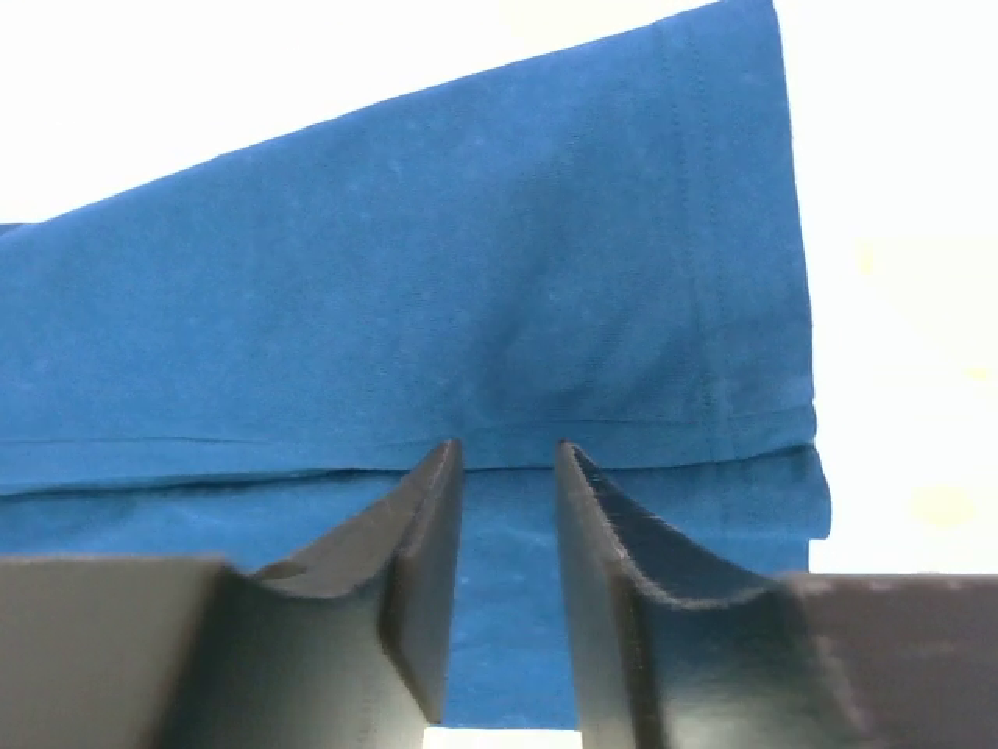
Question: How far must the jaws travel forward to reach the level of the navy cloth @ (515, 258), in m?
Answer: roughly 0.041 m

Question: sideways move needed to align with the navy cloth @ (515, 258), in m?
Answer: right by 0.002 m

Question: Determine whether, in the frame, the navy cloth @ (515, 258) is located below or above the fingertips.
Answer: above

